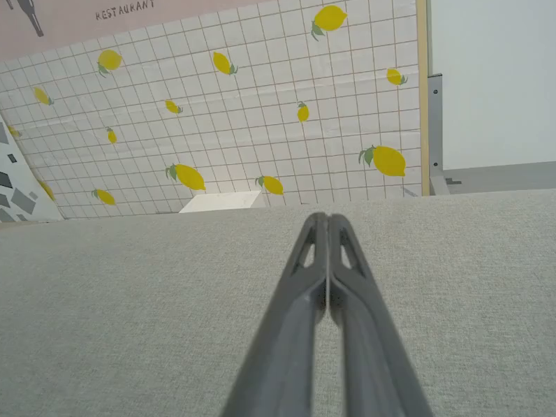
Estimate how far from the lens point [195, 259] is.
Point [195, 259] sits about 14.6 in away.
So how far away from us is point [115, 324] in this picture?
Estimated at 12.1 in.
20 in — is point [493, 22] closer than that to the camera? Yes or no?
no
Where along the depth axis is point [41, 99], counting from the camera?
I'd estimate 42.3 in.
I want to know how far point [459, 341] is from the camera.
8.3 in.
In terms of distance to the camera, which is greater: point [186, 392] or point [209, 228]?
Point [209, 228] is the more distant one.
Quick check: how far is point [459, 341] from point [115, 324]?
roughly 10.6 in
